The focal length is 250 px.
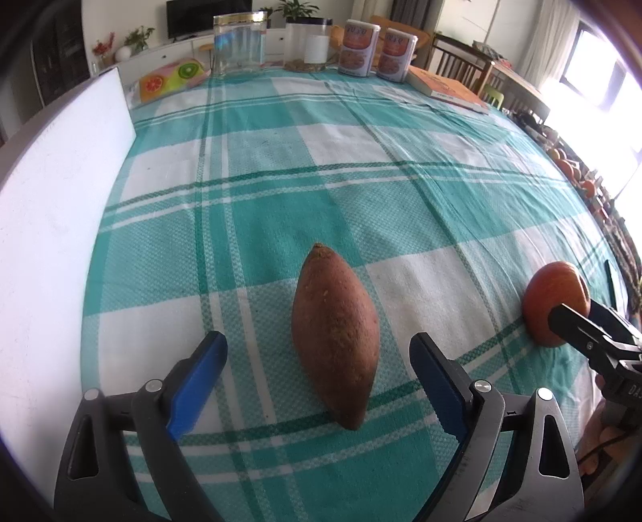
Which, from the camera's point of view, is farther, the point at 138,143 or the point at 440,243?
the point at 138,143

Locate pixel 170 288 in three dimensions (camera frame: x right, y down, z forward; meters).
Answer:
(-0.088, 0.013, 0.129)

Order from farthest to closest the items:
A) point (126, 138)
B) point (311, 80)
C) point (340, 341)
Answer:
point (311, 80)
point (126, 138)
point (340, 341)

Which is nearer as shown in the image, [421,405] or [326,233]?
[421,405]

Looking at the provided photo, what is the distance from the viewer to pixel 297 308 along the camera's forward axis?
0.109 metres

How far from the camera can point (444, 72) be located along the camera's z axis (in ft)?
4.920

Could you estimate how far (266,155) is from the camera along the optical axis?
0.199 meters

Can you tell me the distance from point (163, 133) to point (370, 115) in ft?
0.831

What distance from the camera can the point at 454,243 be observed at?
0.173 meters

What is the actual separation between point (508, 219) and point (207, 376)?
0.297 metres

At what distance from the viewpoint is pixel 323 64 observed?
1.140ft

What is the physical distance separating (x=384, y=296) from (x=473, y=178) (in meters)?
0.204

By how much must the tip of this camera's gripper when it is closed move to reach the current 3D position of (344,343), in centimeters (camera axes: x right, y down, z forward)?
(1.1, -0.4, -3.6)

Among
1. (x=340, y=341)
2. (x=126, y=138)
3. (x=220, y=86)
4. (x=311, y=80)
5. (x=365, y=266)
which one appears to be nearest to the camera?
(x=340, y=341)

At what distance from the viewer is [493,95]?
1.316 m

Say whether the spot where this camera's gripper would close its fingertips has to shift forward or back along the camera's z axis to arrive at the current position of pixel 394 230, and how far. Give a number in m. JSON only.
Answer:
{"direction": "forward", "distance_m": 0.042}

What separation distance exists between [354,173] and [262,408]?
0.606 ft

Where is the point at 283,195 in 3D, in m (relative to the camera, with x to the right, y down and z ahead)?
(-0.025, -0.052, 0.176)

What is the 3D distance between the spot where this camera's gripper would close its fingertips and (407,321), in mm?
54

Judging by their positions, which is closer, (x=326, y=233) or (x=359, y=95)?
(x=326, y=233)

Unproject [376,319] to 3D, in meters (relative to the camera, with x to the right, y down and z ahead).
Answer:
(0.026, 0.024, 0.108)

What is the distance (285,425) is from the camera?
0.102m

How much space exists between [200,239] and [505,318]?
0.739ft

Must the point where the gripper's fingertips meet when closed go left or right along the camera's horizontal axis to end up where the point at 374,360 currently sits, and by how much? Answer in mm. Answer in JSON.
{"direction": "right", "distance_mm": 25}

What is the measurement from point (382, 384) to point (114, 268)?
18.5 centimetres

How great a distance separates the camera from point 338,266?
113mm

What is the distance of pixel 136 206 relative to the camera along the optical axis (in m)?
0.157
